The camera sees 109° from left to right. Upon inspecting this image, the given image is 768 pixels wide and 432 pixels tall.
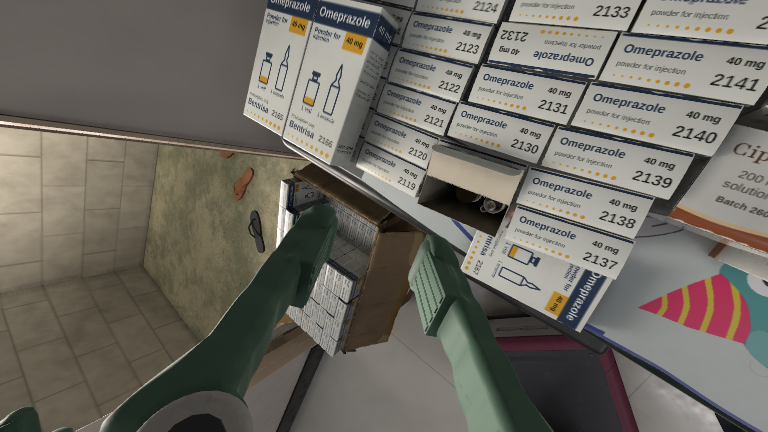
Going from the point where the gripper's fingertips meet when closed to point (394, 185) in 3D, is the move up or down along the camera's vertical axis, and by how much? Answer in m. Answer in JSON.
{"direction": "up", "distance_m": 0.041}

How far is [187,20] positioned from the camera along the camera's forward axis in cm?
37.9

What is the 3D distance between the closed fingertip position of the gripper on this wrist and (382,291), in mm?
548

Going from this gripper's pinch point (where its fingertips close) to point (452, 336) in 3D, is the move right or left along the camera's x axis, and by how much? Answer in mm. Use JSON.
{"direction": "right", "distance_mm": 29}

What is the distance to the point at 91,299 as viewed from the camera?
6.929ft

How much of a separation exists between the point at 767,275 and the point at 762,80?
11.8 cm

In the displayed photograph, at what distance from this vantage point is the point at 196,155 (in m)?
1.930

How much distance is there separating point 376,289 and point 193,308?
2.169 meters

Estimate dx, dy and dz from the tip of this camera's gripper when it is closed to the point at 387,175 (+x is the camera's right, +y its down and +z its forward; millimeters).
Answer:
(7, -50, 97)

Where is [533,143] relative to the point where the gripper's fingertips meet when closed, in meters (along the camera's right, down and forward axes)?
(0.100, -0.062, 0.041)

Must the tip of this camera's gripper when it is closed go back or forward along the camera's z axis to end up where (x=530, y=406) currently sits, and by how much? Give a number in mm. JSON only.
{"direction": "back", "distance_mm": 64}

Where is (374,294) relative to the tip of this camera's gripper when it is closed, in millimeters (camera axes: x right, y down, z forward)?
(-18, 170, 518)

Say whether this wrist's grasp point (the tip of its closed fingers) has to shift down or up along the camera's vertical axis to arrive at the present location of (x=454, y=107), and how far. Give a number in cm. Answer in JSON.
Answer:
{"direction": "up", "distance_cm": 9.4}

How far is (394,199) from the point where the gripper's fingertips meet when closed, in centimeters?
23.5

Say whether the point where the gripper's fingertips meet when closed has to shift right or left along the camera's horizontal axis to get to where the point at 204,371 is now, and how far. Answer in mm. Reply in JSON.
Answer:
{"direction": "left", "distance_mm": 32}

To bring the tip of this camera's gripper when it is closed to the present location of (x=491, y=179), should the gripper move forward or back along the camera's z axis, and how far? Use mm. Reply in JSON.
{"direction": "forward", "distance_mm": 52}

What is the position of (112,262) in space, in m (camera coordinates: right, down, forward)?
(-2.319, 0.397, 2.360)

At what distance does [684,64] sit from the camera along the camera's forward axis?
5.47 inches

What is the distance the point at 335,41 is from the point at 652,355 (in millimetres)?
382

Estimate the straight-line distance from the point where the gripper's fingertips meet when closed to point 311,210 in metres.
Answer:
0.036
